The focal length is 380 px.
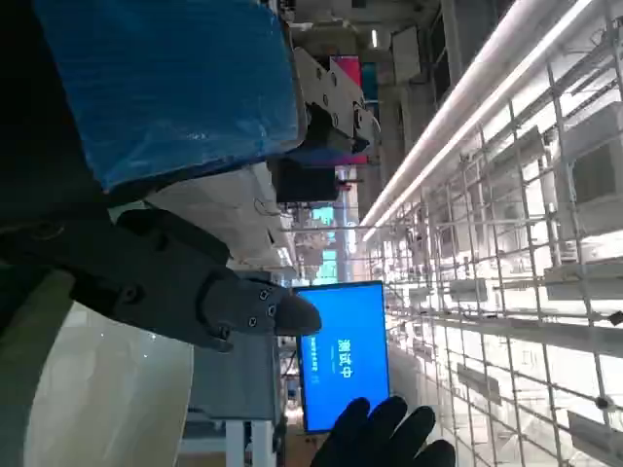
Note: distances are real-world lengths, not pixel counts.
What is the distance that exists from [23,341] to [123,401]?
189 mm

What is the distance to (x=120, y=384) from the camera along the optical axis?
364 mm

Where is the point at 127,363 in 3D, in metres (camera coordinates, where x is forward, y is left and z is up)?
(0.381, 0.184, -0.128)

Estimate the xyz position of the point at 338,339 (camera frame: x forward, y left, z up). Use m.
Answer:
(1.363, -0.100, -0.368)

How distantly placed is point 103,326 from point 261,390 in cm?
85.8

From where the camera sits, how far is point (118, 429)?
35.6cm

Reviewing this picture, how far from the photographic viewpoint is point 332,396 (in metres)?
1.345

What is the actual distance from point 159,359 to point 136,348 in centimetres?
3.3

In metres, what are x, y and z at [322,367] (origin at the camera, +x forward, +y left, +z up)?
(1.349, -0.044, -0.465)

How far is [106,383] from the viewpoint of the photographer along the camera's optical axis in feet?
1.115

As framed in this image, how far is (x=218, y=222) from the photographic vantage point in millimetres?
2319

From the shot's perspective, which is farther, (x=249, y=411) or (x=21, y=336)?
(x=249, y=411)

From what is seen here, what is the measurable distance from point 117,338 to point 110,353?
0.017 meters

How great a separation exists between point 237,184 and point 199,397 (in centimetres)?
94.8

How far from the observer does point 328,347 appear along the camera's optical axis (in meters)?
1.357

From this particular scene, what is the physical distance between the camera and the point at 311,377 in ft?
4.406

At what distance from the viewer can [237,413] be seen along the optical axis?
1112 mm

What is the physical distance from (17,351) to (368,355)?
4.173 feet

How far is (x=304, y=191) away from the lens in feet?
6.522

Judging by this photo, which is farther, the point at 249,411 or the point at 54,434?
the point at 249,411
